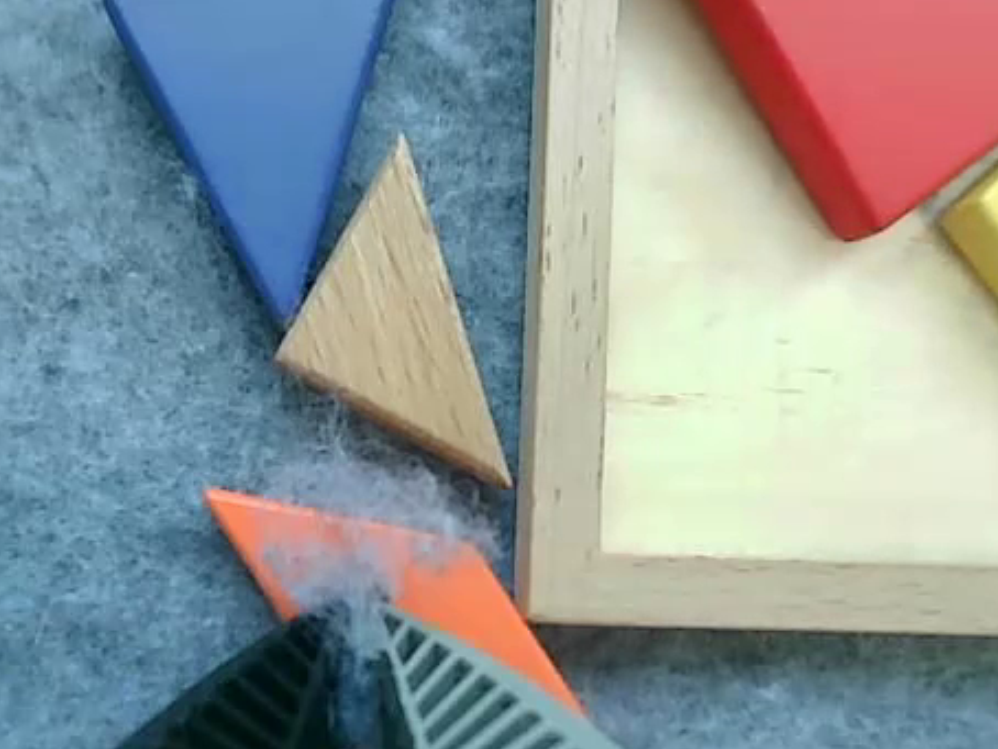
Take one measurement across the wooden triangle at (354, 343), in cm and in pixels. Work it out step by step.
Real size ≈ 2.3 cm
Endpoints: (282, 366), (459, 311)
Size in pixels = √((459 − 282)² + (366 − 311)²) = 185 px
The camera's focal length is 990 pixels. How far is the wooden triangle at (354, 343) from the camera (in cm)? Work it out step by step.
Distance = focal length × real size / size in pixels = 990 × 2.3 / 185 = 12.3 cm
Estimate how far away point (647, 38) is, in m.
0.14
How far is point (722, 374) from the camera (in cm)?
13.8
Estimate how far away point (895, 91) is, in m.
0.14
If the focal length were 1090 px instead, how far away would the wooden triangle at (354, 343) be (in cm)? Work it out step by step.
Distance = focal length × real size / size in pixels = 1090 × 2.3 / 185 = 13.6 cm
